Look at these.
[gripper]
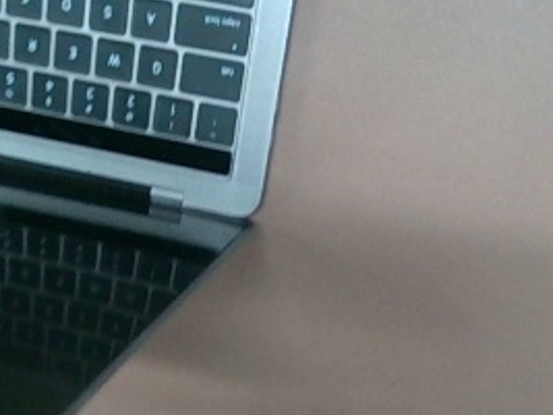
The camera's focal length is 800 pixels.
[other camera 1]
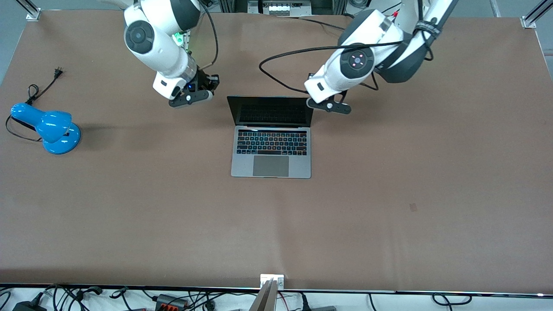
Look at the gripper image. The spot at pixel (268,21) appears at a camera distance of 32.5 cm.
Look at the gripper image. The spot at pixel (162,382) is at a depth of 37.2 cm.
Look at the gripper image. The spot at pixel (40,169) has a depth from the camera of 36.2 cm.
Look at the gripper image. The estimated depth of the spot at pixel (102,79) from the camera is 34.5 cm.
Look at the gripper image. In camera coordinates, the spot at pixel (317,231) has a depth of 34.4 cm.
